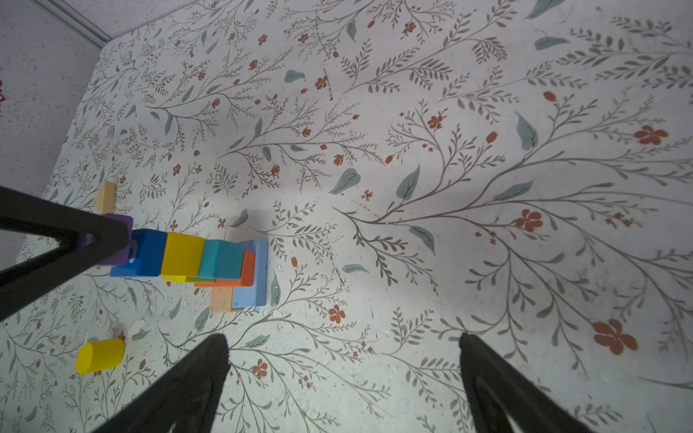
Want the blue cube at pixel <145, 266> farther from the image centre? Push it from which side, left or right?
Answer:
right
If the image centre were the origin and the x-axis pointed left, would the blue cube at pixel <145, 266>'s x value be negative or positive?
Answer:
positive
